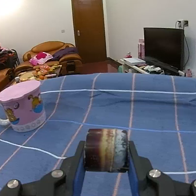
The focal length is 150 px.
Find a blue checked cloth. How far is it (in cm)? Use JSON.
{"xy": [159, 112], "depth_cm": 28.6}
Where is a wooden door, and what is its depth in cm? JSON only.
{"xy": [89, 28], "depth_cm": 380.1}
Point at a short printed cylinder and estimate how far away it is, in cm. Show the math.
Position in the image: (106, 153)
Edge pixels: (84, 149), (127, 150)
Apparent size = √((127 − 84)² + (150 − 149)²) = 43 px
Real size ≈ 2.9 cm
Distance from the camera = focal length × real size ÷ apparent size = 150 × 2.9 ÷ 43 = 10.1 cm
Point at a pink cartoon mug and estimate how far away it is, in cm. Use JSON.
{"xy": [22, 109], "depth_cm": 25.6}
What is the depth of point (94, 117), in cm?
29.9
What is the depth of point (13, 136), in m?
0.26
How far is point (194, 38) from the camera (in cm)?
122.4
